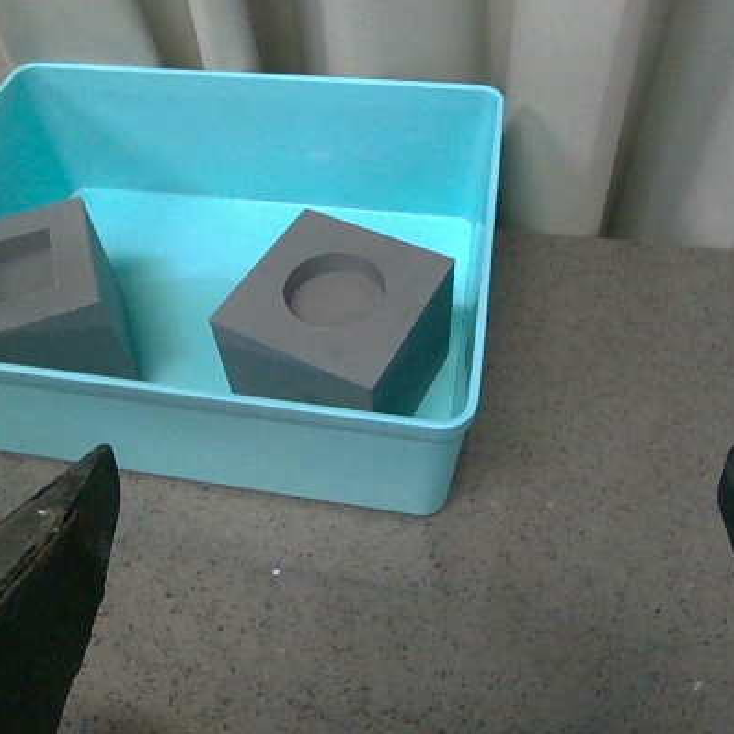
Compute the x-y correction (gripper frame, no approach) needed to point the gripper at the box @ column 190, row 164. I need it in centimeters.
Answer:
11.8 to the left, 10.6 down
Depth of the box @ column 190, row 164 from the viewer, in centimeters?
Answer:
51.7
